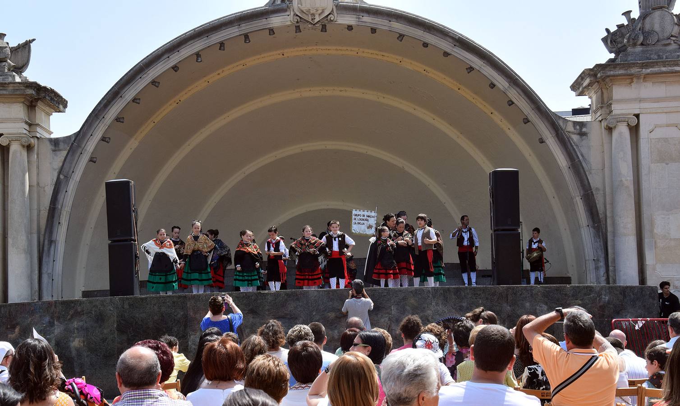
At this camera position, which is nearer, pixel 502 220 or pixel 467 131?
pixel 502 220

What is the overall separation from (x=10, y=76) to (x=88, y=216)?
10.9 ft

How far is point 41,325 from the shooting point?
398 inches

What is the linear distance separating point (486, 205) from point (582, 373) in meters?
14.7

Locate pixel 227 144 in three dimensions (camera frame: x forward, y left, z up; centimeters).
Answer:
(1845, 292, 151)

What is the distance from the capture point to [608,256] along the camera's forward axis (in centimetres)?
1367

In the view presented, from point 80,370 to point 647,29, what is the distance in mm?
11937

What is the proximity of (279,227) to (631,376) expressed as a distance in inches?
645

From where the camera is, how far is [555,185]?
15.2 m

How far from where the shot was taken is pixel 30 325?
1013cm

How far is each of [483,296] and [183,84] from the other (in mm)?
8663

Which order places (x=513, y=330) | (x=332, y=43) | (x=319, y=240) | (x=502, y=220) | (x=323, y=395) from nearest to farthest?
(x=323, y=395) → (x=513, y=330) → (x=502, y=220) → (x=319, y=240) → (x=332, y=43)

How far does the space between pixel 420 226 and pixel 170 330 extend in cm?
485

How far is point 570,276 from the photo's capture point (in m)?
15.0

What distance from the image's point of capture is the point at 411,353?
317 centimetres

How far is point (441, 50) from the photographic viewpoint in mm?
14188

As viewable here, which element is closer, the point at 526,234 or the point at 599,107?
the point at 599,107

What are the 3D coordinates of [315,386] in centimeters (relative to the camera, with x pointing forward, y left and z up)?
(397, 14, -102)

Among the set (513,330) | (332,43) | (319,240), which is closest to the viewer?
(513,330)

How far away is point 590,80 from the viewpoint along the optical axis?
1409cm

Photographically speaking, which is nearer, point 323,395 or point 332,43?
point 323,395

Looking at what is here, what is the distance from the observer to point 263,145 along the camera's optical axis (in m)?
19.4

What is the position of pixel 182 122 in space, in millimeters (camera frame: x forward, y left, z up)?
(16812, 3717, 1888)
